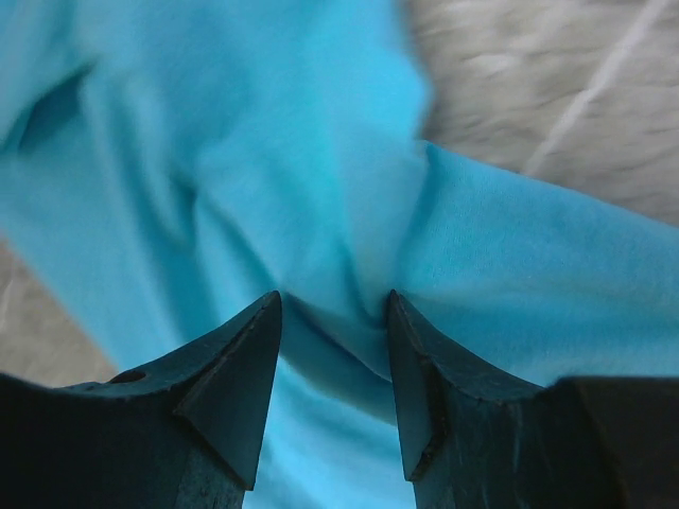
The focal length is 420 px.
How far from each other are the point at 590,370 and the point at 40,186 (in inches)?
8.57

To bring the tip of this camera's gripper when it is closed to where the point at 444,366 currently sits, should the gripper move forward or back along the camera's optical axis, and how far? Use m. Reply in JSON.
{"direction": "back", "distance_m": 0.066}

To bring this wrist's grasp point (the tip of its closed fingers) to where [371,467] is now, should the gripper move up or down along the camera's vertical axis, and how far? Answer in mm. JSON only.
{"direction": "down", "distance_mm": 66}

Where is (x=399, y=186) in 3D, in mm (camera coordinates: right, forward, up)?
(17, 138, 22)

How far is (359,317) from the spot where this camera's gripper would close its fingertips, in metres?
0.011

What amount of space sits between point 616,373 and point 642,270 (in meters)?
0.036

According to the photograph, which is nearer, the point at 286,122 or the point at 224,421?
the point at 224,421

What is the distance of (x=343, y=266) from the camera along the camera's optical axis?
0.481ft

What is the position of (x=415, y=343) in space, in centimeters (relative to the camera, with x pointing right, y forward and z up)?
(1.6, 9.6, -2.1)

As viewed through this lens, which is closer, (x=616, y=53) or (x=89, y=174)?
(x=616, y=53)

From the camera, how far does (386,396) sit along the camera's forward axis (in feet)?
0.504

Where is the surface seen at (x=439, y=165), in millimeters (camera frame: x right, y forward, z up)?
(30, 136, 28)

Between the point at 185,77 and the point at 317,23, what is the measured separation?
0.050 meters

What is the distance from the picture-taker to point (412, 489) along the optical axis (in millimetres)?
93

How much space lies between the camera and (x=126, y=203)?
155 millimetres

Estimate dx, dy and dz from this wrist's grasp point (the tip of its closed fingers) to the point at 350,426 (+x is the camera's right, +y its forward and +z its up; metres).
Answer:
(0.006, 0.010, -0.049)

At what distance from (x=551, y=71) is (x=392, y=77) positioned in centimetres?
4.9

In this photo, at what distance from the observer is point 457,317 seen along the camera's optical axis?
0.477 feet

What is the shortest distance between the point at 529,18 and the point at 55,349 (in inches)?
9.08

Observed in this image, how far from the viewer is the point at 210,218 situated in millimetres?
151

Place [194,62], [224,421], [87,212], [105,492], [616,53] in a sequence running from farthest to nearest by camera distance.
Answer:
1. [87,212]
2. [194,62]
3. [616,53]
4. [224,421]
5. [105,492]

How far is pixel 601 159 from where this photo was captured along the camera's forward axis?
0.129 m

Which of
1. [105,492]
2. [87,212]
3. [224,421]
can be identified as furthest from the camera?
[87,212]

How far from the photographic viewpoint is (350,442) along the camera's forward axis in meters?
0.162

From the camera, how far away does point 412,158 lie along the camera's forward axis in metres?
0.137

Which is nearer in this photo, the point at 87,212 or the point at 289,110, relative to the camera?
the point at 289,110

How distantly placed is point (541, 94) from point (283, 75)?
3.29 inches
